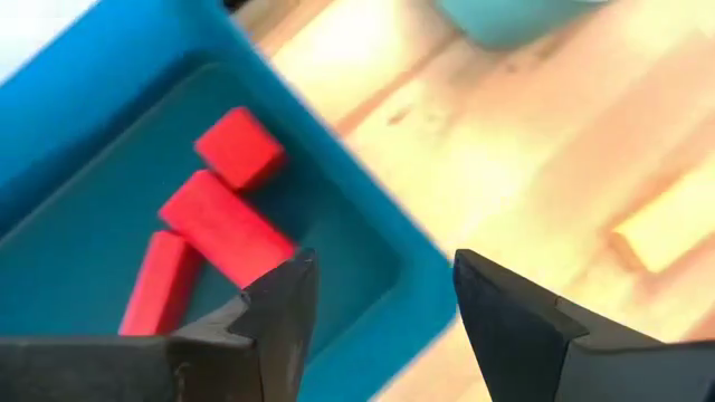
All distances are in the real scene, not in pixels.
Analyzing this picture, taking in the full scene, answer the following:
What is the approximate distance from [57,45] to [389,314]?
0.621ft

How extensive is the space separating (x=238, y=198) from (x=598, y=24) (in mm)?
230

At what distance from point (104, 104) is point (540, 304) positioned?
0.677 ft

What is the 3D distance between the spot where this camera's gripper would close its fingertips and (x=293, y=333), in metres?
0.042

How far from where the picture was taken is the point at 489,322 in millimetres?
84

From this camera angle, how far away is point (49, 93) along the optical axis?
0.493 ft

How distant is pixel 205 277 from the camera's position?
19.9 centimetres

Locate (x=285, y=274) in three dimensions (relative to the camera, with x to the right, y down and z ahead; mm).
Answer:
(-18, 16, 85)

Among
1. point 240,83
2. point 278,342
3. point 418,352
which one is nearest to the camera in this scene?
point 278,342

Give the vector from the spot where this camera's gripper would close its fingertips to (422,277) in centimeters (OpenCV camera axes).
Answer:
(2.4, 2.0, 8.4)

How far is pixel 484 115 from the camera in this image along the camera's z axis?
20.9 cm

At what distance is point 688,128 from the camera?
0.215 metres

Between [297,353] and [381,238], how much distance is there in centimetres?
12.8

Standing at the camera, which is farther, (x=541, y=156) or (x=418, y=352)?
(x=541, y=156)

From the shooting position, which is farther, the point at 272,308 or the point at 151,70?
the point at 151,70

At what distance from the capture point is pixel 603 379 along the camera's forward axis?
0.170 ft

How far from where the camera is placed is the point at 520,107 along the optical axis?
210 mm

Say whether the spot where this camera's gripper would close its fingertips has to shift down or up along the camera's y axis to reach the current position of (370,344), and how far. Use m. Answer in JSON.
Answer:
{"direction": "down", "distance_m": 0.052}

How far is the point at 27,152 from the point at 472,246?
0.228m

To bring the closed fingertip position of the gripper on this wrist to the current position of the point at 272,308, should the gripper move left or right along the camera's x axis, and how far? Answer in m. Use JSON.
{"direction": "left", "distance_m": 0.027}

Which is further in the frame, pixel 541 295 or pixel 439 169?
pixel 439 169

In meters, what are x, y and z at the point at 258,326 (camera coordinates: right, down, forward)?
(-0.017, 0.021, 0.062)

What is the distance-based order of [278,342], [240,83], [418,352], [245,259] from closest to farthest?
1. [278,342]
2. [418,352]
3. [245,259]
4. [240,83]

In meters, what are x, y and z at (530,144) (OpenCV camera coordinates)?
(0.099, -0.035, 0.210)

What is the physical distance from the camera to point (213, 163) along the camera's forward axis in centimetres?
17.1

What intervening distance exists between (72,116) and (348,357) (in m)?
0.181

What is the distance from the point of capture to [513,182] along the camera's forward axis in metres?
0.209
